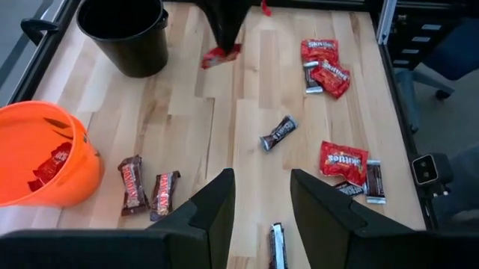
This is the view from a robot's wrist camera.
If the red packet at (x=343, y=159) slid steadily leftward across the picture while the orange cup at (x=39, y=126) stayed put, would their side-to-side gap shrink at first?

yes

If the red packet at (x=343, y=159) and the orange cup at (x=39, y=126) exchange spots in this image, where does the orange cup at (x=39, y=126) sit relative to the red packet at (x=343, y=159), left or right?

right

